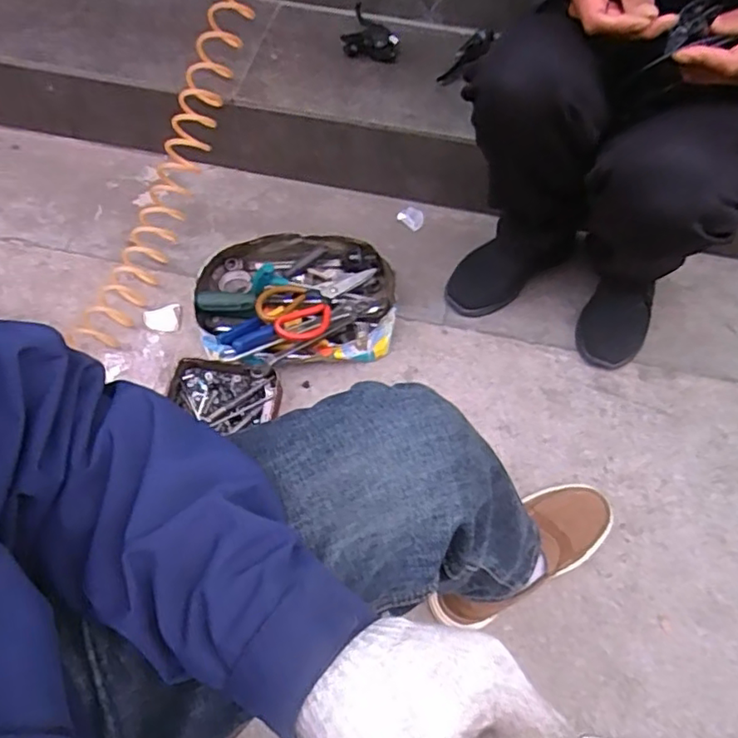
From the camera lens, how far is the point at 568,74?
0.613 metres

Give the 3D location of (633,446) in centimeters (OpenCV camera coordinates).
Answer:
(38.9, 11.4, 89.6)

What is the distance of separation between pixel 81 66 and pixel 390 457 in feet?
3.425

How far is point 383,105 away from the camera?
1.021 meters

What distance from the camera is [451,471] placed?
368mm

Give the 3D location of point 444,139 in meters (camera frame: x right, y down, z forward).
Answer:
(0.121, -0.371, 0.983)

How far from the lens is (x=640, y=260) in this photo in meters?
0.732

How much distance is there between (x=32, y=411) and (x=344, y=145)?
851 millimetres

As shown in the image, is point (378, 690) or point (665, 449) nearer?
point (378, 690)

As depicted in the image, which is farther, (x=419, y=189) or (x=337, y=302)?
(x=419, y=189)

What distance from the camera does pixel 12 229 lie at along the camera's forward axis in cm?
108.4

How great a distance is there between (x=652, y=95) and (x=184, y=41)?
74.2 centimetres

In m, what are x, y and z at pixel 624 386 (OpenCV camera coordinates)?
(0.395, 0.026, 0.941)

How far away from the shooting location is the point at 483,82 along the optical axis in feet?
2.094

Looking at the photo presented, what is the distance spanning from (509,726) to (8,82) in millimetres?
1316

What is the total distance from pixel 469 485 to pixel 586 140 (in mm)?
489

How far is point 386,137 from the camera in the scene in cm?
101.6

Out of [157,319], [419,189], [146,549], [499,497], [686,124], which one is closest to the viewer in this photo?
[146,549]

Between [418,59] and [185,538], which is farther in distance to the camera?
[418,59]

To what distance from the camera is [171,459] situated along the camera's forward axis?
32.9 cm

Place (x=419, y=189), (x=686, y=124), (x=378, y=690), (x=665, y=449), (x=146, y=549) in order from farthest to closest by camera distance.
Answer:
(x=419, y=189) > (x=665, y=449) > (x=686, y=124) > (x=146, y=549) > (x=378, y=690)

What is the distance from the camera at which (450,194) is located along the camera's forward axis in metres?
1.114

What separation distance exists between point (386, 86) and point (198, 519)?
0.935 meters
